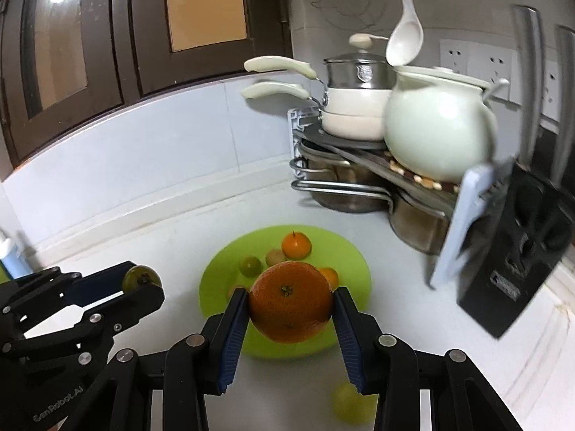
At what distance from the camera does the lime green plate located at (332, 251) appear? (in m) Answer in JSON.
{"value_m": 0.35}
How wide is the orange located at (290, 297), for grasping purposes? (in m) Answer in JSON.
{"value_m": 0.04}
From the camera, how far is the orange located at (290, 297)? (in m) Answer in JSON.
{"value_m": 0.10}
